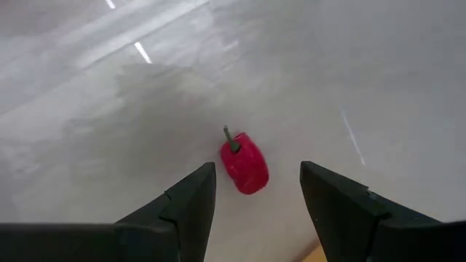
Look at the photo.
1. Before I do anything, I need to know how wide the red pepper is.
roughly 2.1 centimeters
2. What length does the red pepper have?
roughly 4.3 centimeters
